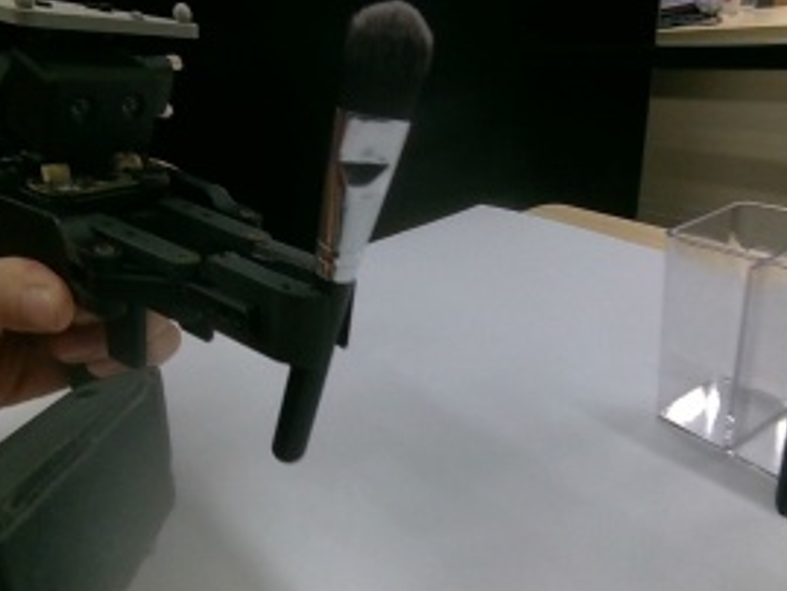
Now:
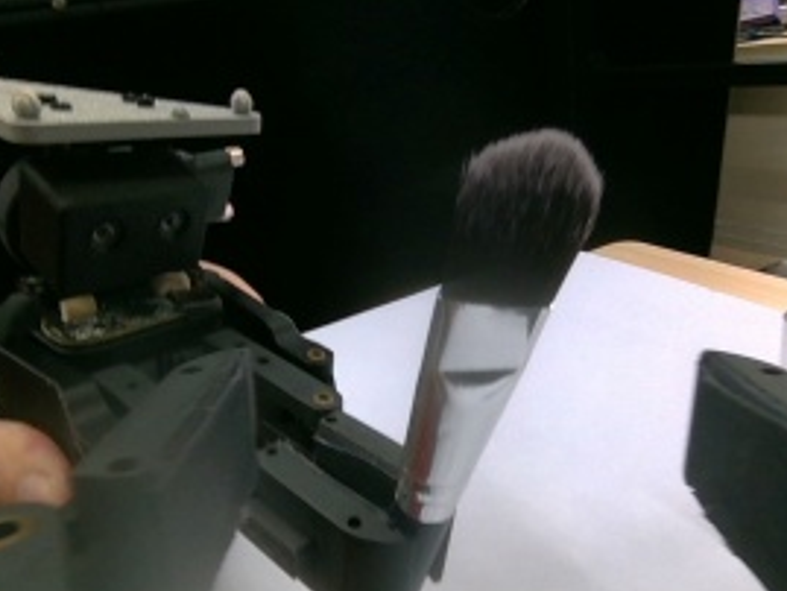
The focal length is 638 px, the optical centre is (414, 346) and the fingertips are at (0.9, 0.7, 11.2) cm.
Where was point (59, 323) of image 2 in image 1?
[42, 182]
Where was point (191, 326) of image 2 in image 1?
[146, 193]
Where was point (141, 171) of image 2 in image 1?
[108, 61]
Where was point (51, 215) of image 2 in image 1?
[39, 87]
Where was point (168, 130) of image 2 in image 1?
[128, 27]
